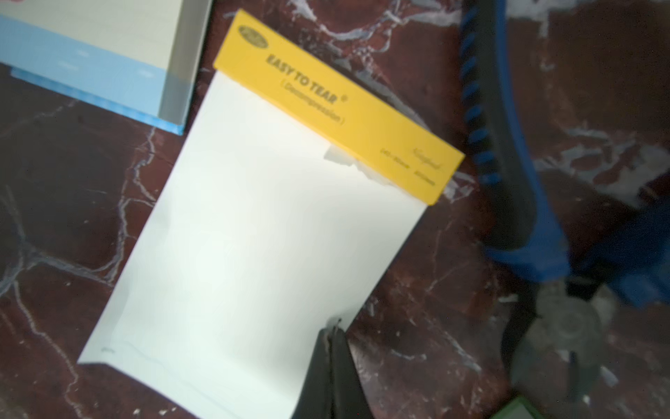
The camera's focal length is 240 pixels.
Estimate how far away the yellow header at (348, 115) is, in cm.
8.3
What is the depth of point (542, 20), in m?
0.089
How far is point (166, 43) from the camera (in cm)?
9.1
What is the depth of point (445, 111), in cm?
9.6
